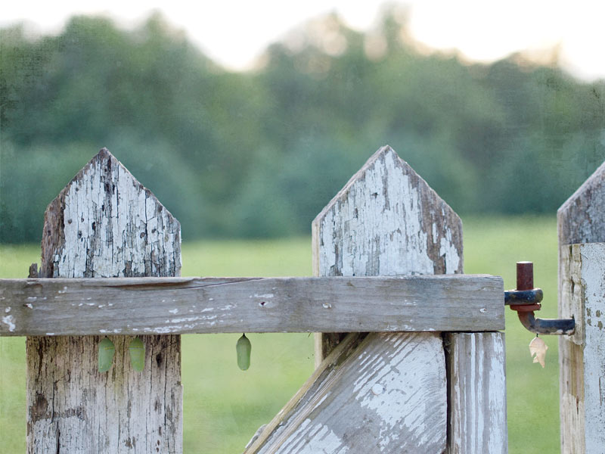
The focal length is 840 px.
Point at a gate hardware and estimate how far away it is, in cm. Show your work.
Position in the image: (532, 303)
Endpoints: (516, 262), (560, 335)
Size in the image = √((560 - 516)² + (335 - 262)²) = 85 px
True size ≈ 6.2 cm
Depth = focal length × true size / size in the image = 840 × 6.2 / 85 = 61.3 cm
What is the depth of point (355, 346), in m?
0.59
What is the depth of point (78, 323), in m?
0.56
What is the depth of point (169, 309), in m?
0.56
